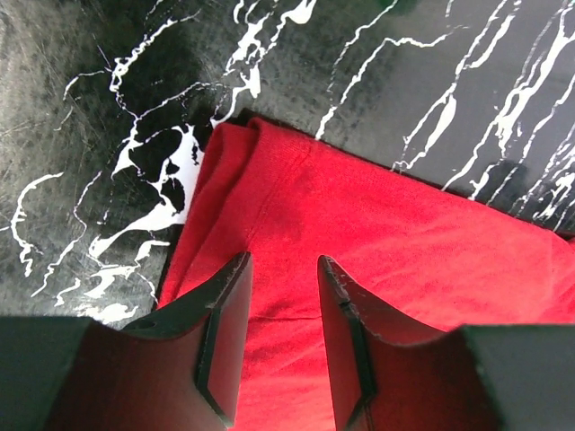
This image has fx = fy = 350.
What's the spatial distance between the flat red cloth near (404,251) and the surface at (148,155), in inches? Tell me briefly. roughly 6.1 in
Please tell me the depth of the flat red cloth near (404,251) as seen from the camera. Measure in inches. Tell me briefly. Roughly 8.3 in.
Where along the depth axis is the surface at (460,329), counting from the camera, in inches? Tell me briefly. About 1.5 in.
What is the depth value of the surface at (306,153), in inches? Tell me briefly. The depth is 5.6 in.
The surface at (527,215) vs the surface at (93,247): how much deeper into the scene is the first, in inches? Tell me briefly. 6.0 in, approximately.
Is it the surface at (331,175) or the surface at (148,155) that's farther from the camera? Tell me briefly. The surface at (331,175) is more distant.
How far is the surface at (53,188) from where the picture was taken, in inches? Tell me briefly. Its depth is about 4.3 in.
